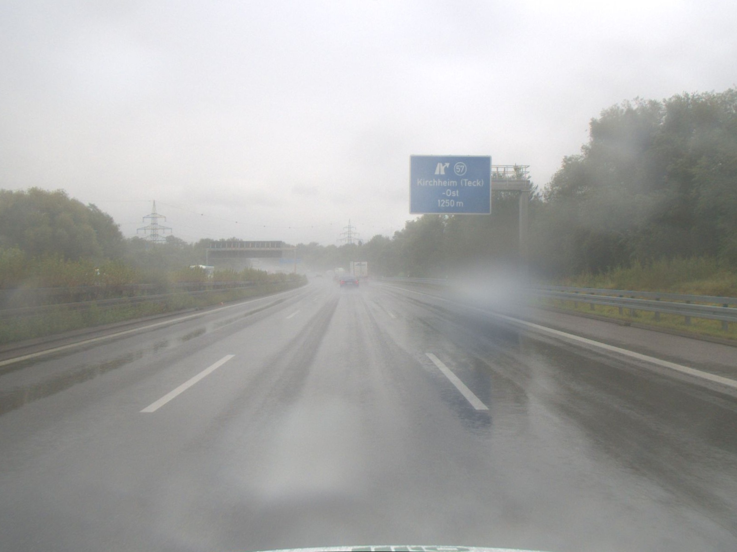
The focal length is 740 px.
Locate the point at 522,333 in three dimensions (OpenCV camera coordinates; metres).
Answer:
(10.24, 3.64, 49.33)

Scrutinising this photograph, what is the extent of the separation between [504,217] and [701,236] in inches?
520

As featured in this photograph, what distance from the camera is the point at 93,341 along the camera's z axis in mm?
17519

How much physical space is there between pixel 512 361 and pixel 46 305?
35.4m

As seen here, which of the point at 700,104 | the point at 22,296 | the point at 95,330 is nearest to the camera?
the point at 22,296

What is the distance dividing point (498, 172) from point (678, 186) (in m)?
12.3

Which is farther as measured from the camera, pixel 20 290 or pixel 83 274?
pixel 83 274

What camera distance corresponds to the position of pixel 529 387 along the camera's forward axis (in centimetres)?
4938

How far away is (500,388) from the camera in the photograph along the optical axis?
1961 inches

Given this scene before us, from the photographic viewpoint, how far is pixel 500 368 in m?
49.8

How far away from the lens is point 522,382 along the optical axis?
49.6 m

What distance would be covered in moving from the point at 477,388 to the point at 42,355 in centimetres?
3847

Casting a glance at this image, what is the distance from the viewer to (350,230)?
50003mm

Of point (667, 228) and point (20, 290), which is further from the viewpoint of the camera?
point (667, 228)

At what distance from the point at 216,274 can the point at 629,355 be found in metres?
32.3

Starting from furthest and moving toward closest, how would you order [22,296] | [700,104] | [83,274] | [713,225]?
[700,104]
[713,225]
[83,274]
[22,296]

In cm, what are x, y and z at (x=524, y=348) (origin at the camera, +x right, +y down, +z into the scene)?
(1043, 465, 4971)

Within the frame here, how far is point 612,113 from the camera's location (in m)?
57.8

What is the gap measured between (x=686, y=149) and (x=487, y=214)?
66.0 feet

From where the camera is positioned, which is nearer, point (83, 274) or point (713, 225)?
point (83, 274)

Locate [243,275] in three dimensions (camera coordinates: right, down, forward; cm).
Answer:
(-973, -3, 5807)

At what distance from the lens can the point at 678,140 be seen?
171 ft

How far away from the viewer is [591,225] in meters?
59.8
